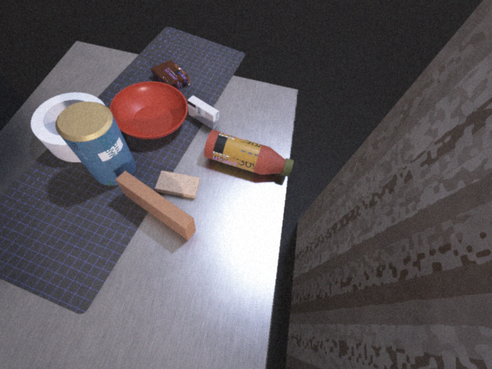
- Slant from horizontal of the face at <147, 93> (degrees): 46°
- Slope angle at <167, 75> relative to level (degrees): 0°
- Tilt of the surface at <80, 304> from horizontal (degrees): 0°
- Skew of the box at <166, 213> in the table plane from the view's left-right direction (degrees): 33°
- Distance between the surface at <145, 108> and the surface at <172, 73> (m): 0.094 m
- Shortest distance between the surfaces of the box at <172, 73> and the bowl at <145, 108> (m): 0.012 m
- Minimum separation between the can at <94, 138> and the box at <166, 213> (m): 0.017 m
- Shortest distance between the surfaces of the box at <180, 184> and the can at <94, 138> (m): 0.043 m
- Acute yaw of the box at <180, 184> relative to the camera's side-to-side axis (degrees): 9°
